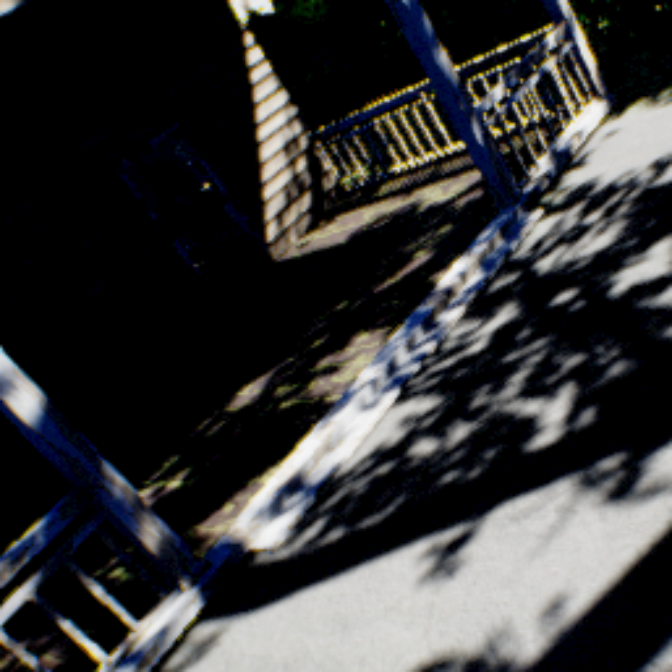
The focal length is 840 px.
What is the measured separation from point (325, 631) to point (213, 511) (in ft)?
7.19

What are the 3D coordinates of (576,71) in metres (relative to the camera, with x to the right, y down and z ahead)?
(2.91, -3.16, 9.83)

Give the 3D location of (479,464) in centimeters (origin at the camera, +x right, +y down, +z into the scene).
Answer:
(96, 84, 535)

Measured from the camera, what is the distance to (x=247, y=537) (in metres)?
6.03

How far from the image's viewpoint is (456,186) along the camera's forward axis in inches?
422

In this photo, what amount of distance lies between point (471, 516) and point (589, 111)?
21.7ft

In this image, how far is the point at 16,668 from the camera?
21.6 ft

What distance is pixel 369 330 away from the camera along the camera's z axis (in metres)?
8.20

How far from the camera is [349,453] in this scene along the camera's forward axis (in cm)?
637

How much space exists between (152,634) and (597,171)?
6152mm

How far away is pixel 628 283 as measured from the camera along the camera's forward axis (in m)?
6.18

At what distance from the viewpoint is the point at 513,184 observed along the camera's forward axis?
8647mm

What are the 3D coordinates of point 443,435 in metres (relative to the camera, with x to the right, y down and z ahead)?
(0.79, 0.72, 5.94)

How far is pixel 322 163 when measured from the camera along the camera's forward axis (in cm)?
1370

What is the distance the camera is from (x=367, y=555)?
526cm
